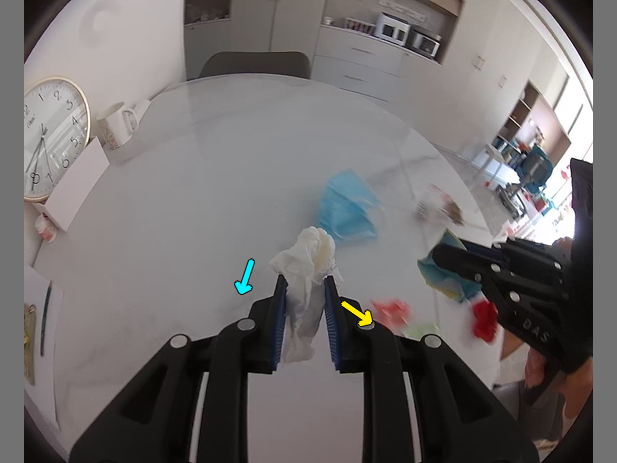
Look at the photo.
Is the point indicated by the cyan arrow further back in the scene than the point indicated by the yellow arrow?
Yes
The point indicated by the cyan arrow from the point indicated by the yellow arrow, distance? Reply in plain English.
From the point indicated by the cyan arrow to the point indicated by the yellow arrow it is 21.1 centimeters.
